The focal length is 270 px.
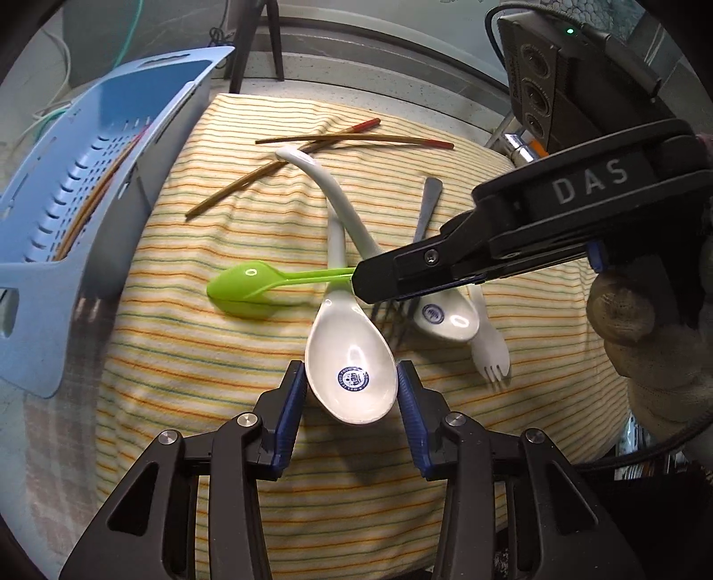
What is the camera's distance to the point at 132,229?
13.2cm

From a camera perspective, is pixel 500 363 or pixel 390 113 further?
pixel 390 113

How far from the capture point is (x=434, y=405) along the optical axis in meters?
0.088

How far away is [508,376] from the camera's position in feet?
0.526

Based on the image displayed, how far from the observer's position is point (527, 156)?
0.942 feet

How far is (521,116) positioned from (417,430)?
0.582 feet

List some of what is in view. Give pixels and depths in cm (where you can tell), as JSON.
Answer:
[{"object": "cloth", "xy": [201, 357], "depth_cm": 11.9}, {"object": "green spoon", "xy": [250, 288], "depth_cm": 13.4}, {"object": "thick knitted grey glove", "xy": [646, 339]}, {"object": "basket", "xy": [67, 250]}]

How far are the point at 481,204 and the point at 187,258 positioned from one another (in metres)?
0.150

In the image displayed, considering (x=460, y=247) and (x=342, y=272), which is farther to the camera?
(x=342, y=272)

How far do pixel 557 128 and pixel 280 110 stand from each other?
24.7 cm

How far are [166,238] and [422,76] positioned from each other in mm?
460

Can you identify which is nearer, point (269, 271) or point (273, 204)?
point (269, 271)

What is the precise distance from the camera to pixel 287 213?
0.173 m

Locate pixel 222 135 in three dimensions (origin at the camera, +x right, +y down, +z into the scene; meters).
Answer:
(-0.113, -0.140, 0.190)

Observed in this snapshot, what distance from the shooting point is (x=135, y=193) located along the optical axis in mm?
125

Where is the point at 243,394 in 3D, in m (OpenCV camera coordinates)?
(-0.052, 0.047, 0.118)

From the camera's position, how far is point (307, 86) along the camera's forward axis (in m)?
0.334

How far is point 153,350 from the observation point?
4.39 inches
